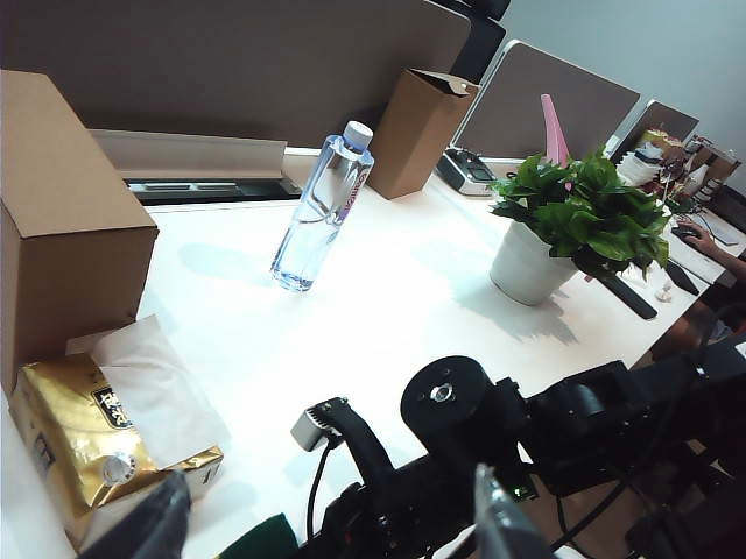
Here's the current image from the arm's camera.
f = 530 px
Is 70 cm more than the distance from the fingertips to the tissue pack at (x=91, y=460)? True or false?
True.
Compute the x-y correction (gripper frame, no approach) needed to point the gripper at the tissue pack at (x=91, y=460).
Left 19.1 cm; down 20.3 cm.
